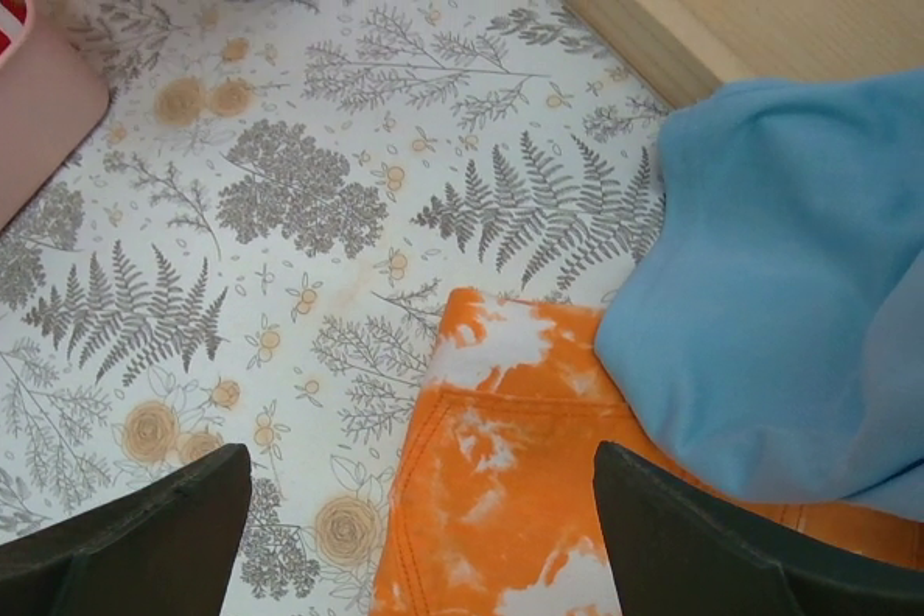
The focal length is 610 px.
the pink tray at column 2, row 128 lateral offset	left: 275 millimeters
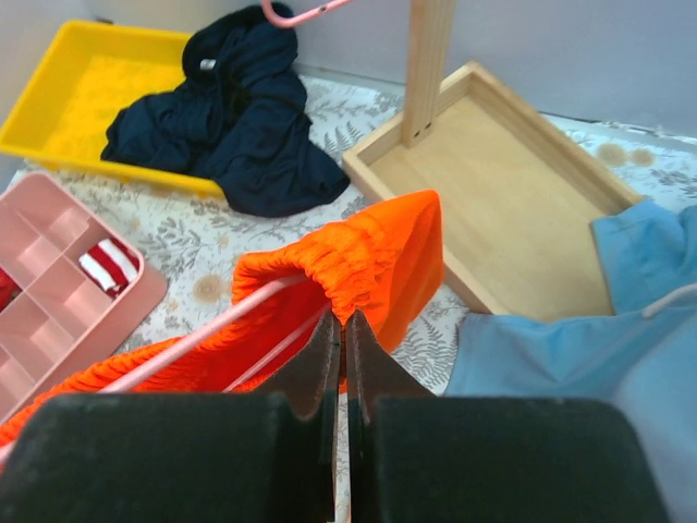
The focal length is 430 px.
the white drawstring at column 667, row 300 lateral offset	right: 301 millimeters
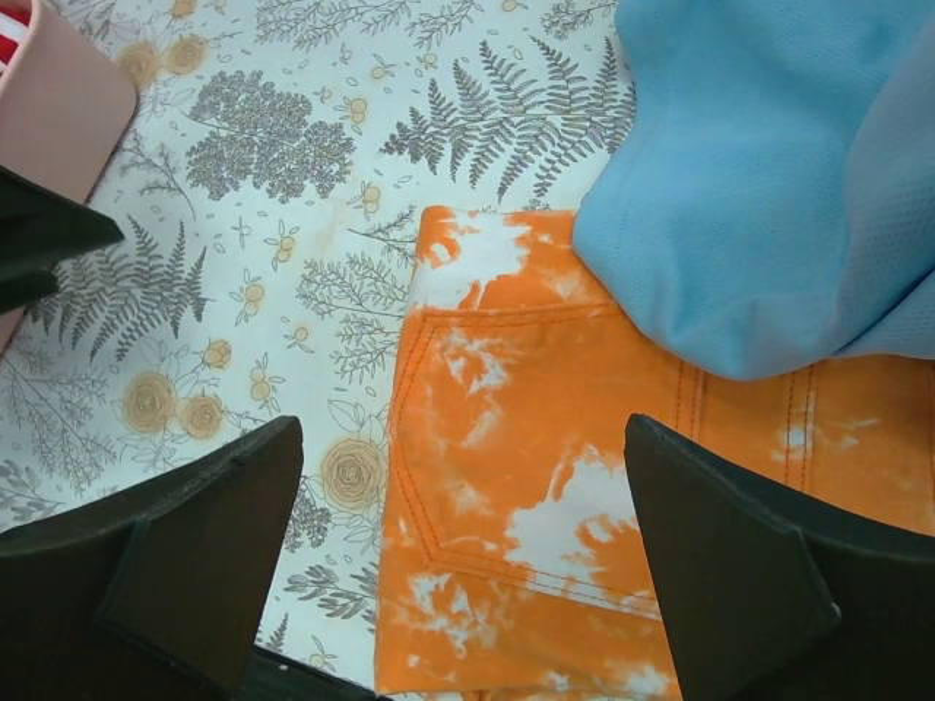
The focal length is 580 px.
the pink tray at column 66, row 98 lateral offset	left: 247 millimeters
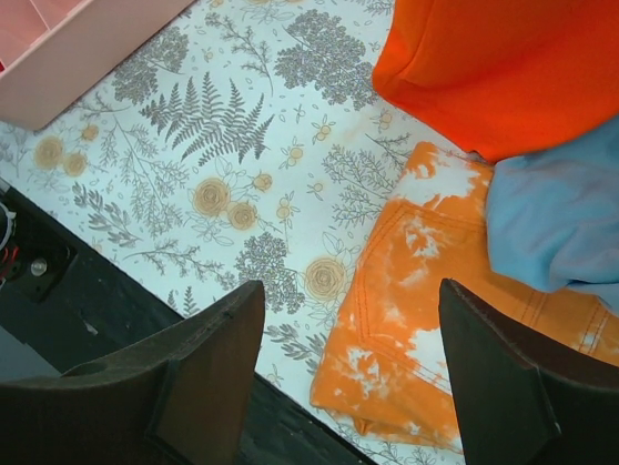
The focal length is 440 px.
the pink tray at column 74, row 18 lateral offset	left: 267 millimeters
